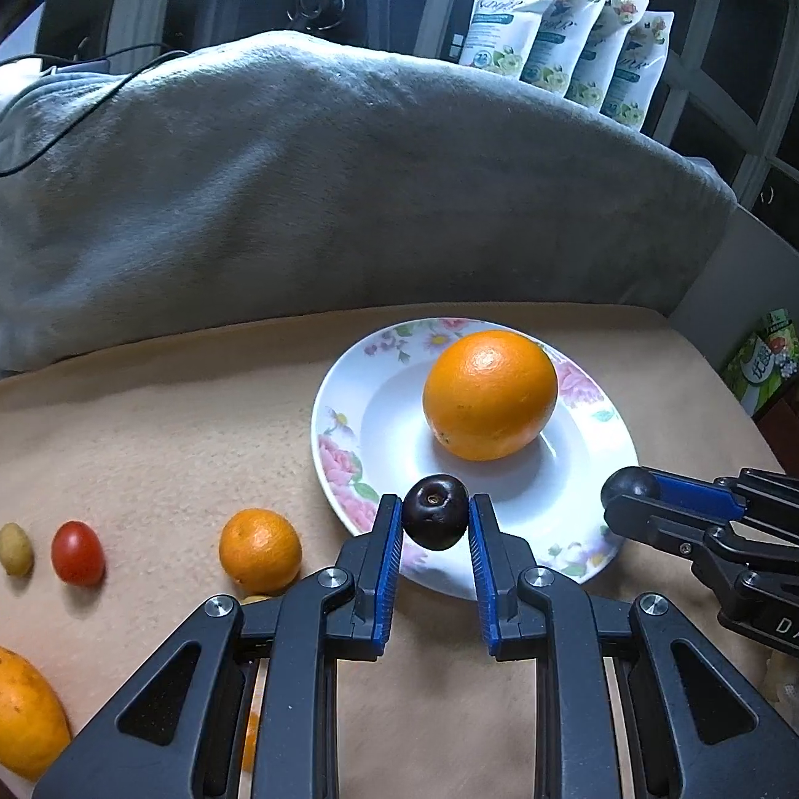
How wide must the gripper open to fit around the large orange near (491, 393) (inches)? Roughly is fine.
3 in
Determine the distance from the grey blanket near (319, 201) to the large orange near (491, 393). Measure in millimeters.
137 mm
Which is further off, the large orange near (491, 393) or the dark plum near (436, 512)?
the large orange
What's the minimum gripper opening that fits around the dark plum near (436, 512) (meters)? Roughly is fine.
0.02 m
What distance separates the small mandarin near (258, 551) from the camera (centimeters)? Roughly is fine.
13 cm
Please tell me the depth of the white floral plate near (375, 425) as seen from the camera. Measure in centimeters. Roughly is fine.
20 cm
